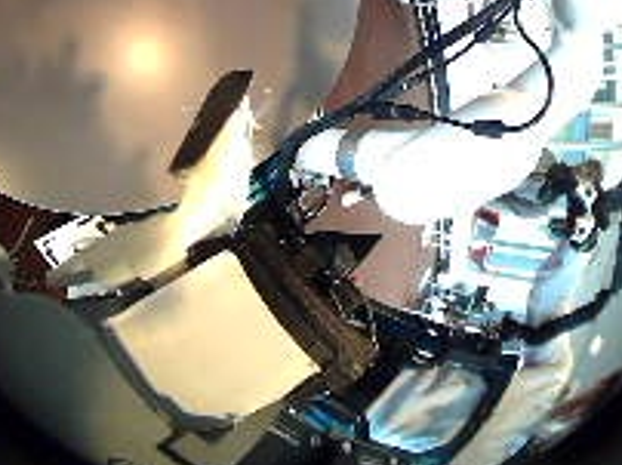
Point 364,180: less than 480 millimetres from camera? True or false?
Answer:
true
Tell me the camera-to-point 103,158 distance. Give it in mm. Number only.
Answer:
205
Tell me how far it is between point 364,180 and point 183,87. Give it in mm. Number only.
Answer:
302
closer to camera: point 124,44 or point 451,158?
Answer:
point 124,44
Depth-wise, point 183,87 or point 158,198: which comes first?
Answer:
point 183,87
